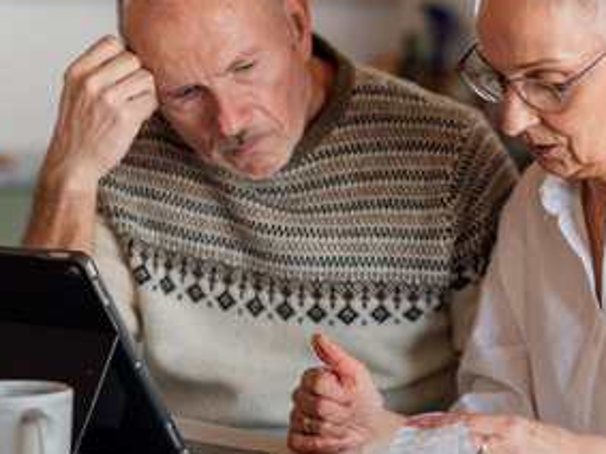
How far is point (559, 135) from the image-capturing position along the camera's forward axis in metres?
1.72

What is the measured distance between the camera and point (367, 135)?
218 cm

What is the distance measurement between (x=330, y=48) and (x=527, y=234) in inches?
19.7

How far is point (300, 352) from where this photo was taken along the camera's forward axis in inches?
83.4

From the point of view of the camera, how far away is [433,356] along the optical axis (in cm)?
212

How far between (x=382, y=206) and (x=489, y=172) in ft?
0.48

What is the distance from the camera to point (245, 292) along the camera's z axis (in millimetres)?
2138

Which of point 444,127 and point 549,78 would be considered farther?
point 444,127

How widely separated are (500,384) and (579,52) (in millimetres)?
419

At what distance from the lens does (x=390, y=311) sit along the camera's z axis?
2092mm

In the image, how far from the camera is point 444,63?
15.6 ft

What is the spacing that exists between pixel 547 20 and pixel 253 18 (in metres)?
0.49

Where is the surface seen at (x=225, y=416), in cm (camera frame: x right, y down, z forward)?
(-10, 24, 211)

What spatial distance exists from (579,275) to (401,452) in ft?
1.70

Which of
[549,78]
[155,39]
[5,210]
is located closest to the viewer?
[549,78]

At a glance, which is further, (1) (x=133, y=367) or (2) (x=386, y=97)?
(2) (x=386, y=97)

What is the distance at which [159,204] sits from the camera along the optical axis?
2187 millimetres

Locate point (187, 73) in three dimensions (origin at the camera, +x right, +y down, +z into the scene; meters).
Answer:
(-0.14, -0.19, 2.04)

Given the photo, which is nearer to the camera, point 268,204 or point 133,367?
point 133,367

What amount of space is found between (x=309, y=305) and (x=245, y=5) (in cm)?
39

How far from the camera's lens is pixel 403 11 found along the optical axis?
506 cm

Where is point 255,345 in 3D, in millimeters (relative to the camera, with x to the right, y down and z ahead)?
(-61, 154, 2124)

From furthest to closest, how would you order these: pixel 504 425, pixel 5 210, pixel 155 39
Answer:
1. pixel 5 210
2. pixel 155 39
3. pixel 504 425
